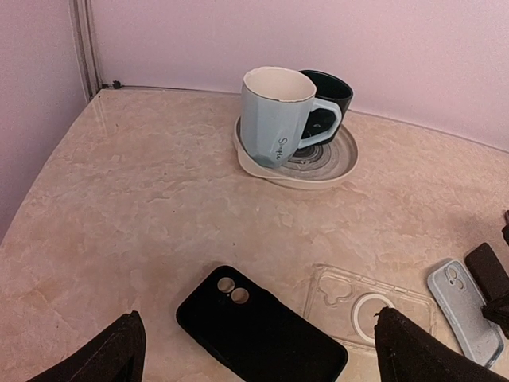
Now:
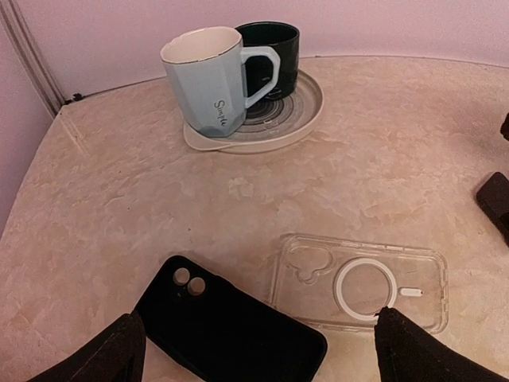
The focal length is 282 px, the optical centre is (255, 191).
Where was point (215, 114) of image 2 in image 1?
[275, 148]
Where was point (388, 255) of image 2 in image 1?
[394, 294]
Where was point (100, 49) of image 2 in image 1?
[156, 47]
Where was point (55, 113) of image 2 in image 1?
[90, 93]
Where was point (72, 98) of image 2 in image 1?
[111, 84]
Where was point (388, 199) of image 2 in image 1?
[398, 250]
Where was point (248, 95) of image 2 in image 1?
[302, 137]
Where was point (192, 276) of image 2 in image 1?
[236, 286]
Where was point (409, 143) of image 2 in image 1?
[418, 207]
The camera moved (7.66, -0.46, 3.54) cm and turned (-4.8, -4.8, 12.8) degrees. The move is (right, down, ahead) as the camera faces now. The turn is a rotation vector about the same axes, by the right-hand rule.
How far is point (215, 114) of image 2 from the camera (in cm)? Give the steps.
Same point in image 1: (275, 148)
Lens distortion: small
Without the rotation = (275, 148) rotated by (4.8, 4.8, -12.8) degrees = (286, 117)
Shift in x = 286 - 215 = 71 px
Pixels from centre = 286 - 255 = 31 px
Depth = (focal length × move right - pixels from centre × move ahead) / shift = (282 × 7.66 - 31 × 3.54) / 71 = (2160.12 - 109.74) / 71 = 2050.38 / 71 = 28.9 cm
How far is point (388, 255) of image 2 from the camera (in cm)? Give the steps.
Same point in image 1: (394, 294)
Lens distortion: too large to triangulate
Depth by eye ≈ 23.2 cm
